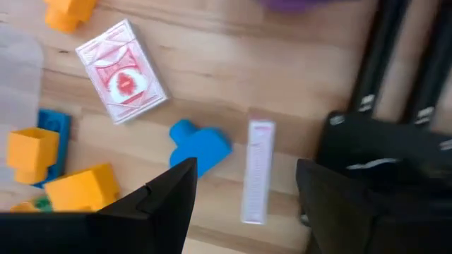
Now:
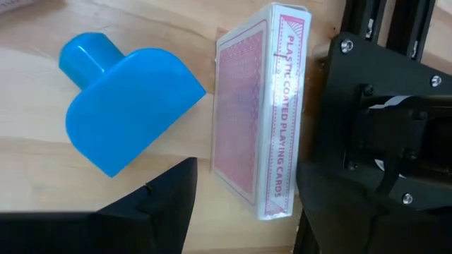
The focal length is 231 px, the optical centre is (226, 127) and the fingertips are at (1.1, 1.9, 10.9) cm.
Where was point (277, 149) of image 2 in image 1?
[252, 190]
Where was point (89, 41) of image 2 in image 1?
[181, 124]
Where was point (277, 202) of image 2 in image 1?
[252, 215]
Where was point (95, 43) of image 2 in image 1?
[184, 125]
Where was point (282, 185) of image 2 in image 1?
[254, 207]
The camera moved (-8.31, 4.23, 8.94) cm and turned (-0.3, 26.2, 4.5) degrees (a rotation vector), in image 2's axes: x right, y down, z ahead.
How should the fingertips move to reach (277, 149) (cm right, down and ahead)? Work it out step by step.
In image 1: (252, 190)
Lens distortion: small
With the camera's turn undone = (252, 190) rotated by (0.3, -26.2, -4.5) degrees = (148, 194)
Disparity in x = 148 - 277 = -129 px
Pixels from centre = 148 - 226 = -78 px
Depth = (focal length * move right - pixels from centre * move ahead) / disparity = (231 * (-8.31) - (-78) * 8.94) / (-129) = (-1919.61 - (-697.32)) / (-129) = -1222.29 / (-129) = 9.5 cm
Right of the camera = (x - centre x) * depth / focal length = (277 - 226) * 9.5 / 231 = 2.1 cm
Down from the camera = (y - centre y) * depth / focal length = (149 - 127) * 9.5 / 231 = 0.9 cm
From the fingertips = (right, down, depth) - fingertips = (2.1, 0.9, 9.5) - (1.1, 1.9, 10.9) = (1.0, -1.0, -1.4) cm
Between the fingers? maybe
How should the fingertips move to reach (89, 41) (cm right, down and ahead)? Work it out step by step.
In image 1: (181, 124)
Lens distortion: small
With the camera's turn undone = (181, 124) rotated by (0.3, -26.2, -4.5) degrees = (50, 131)
Disparity in y = 131 - 41 = 90 px
Pixels from centre = 131 - 127 = 4 px
Depth = (focal length * move down - pixels from centre * move ahead) / disparity = (231 * 4.23 - 4 * 8.94) / 90 = (977.13 - 35.76) / 90 = 941.37 / 90 = 10.5 cm
Right of the camera = (x - centre x) * depth / focal length = (89 - 226) * 10.5 / 231 = -6.2 cm
Down from the camera = (y - centre y) * depth / focal length = (41 - 127) * 10.5 / 231 = -3.9 cm
From the fingertips = (right, down, depth) - fingertips = (-6.2, -3.9, 10.5) - (1.1, 1.9, 10.9) = (-7.3, -5.8, -0.4) cm
Between the fingers? no
